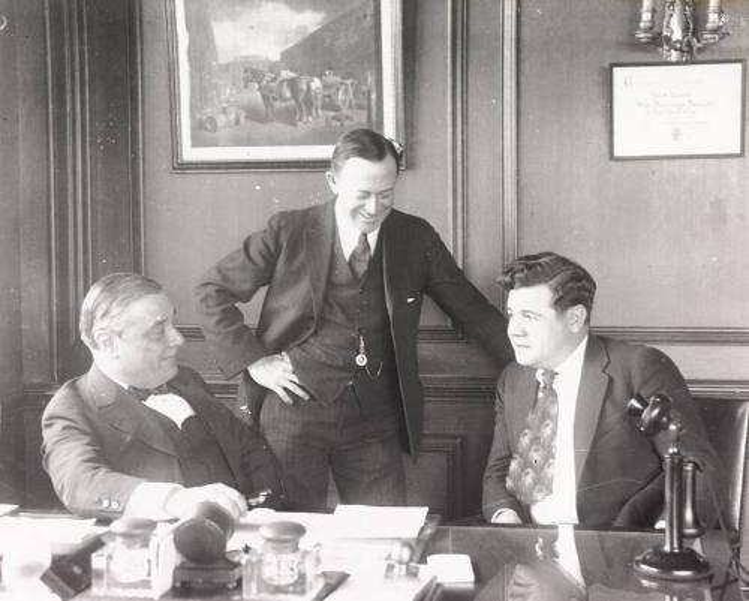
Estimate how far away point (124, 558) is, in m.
1.937
